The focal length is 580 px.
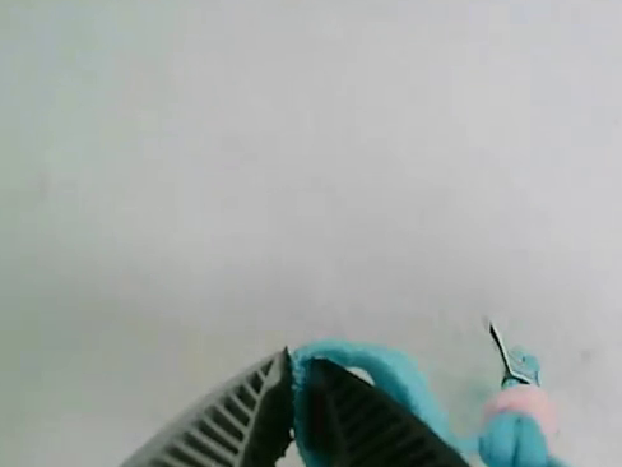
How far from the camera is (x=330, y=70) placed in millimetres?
279

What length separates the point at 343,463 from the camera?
3.58 inches

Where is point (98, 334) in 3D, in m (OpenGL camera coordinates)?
(-0.099, -0.047, -0.272)

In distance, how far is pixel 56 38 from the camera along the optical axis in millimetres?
279

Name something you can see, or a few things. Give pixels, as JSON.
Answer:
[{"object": "pink bead", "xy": [537, 403]}]

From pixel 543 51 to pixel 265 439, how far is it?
24.8 cm

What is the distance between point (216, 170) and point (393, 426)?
7.83 inches

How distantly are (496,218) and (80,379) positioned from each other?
21.0cm

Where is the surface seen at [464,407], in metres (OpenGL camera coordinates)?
(0.072, -0.082, -0.272)

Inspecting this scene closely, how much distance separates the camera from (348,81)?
0.28 meters

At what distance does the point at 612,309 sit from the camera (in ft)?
0.90

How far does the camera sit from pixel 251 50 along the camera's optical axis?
279 mm

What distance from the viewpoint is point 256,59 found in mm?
279

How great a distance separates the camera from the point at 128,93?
0.911 ft

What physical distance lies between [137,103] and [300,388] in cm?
20.1
